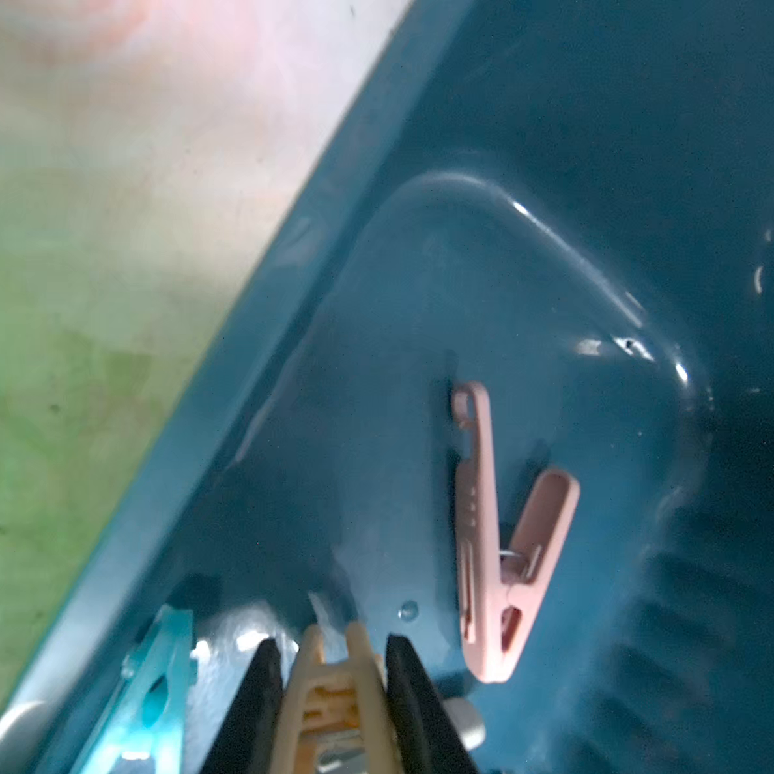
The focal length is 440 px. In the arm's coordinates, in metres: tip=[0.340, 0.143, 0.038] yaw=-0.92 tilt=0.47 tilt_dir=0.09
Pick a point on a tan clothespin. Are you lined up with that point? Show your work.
Tan clothespin: at (331, 704)
Where the gripper would land: (327, 656)
Offset right in the image ≈ -0.003 m
Offset up in the image ≈ 0.000 m
Image right, in the arm's axes = (cos(yaw), sin(yaw)) = (cos(-0.92), sin(-0.92)) = (0.606, -0.796)
Image up, in the arm's axes = (-sin(yaw), cos(yaw)) = (0.796, 0.606)
Move = offset right · image right + offset up · image up = -0.003 · (0.606, -0.796) + 0.000 · (0.796, 0.606) = (-0.002, 0.002) m
Goal = tip + move = (0.340, 0.143) + (-0.002, 0.002) = (0.338, 0.145) m
Length of the move = √((-0.002)² + 0.002²) = 0.003 m
Lined up (within 0.02 m)? 0.003 < 0.02, so yes
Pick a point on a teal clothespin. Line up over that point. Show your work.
Teal clothespin: at (152, 689)
Where the gripper would land: (327, 656)
Offset right in the image ≈ -0.038 m
Offset up in the image ≈ -0.010 m
Image right, in the arm's axes = (cos(yaw), sin(yaw)) = (cos(-0.92), sin(-0.92)) = (0.606, -0.796)
Image up, in the arm's axes = (-sin(yaw), cos(yaw)) = (0.796, 0.606)
Move = offset right · image right + offset up · image up = -0.038 · (0.606, -0.796) + (-0.010) · (0.796, 0.606) = (-0.031, 0.024) m
Goal = tip + move = (0.340, 0.143) + (-0.031, 0.024) = (0.309, 0.167) m
Length of the move = √((-0.031)² + 0.024²) = 0.039 m
Lined up to begin with (within 0.02 m)? 0.039 ≥ 0.02, so no
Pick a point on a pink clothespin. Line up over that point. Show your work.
Pink clothespin: at (480, 561)
Where the gripper would land: (327, 656)
Offset right in the image ≈ 0.046 m
Offset up in the image ≈ 0.010 m
Image right, in the arm's axes = (cos(yaw), sin(yaw)) = (cos(-0.92), sin(-0.92)) = (0.606, -0.796)
Image up, in the arm's axes = (-sin(yaw), cos(yaw)) = (0.796, 0.606)
Move = offset right · image right + offset up · image up = 0.046 · (0.606, -0.796) + 0.010 · (0.796, 0.606) = (0.036, -0.031) m
Goal = tip + move = (0.340, 0.143) + (0.036, -0.031) = (0.376, 0.112) m
Length of the move = √(0.036² + (-0.031)²) = 0.048 m
Lined up to begin with (within 0.02 m)? 0.048 ≥ 0.02, so no
